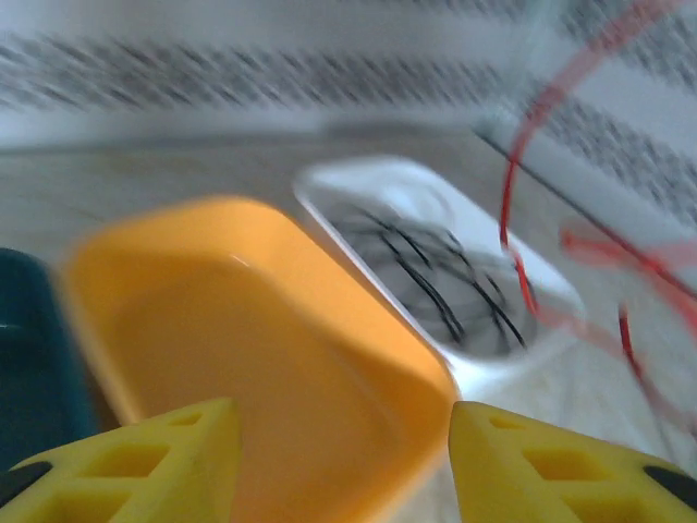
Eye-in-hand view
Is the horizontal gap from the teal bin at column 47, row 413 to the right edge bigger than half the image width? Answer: yes
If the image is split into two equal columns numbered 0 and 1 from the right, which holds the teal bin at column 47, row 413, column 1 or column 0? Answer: column 1
